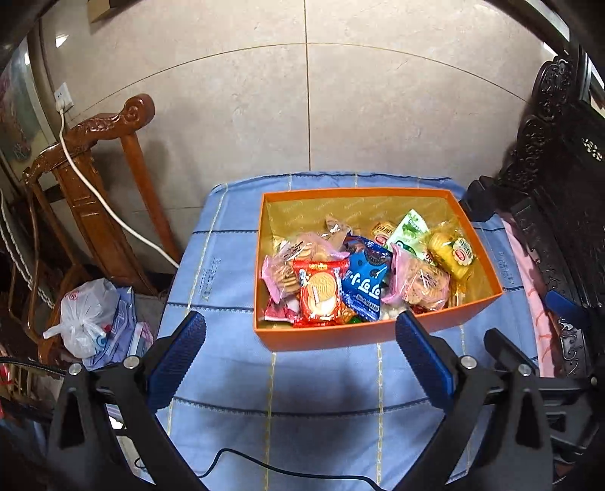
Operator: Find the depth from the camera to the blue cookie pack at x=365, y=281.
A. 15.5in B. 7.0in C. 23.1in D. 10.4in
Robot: D. 10.4in
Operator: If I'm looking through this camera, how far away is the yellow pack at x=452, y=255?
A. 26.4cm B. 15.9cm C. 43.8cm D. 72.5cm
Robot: A. 26.4cm
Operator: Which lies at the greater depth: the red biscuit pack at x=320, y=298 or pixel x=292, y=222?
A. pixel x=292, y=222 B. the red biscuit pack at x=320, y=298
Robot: A. pixel x=292, y=222
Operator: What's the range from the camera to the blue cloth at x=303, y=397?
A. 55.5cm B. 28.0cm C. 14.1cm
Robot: B. 28.0cm
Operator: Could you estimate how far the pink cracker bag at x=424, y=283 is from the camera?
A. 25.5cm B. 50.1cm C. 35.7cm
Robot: A. 25.5cm
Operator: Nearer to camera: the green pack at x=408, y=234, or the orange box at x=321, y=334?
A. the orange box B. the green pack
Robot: A. the orange box
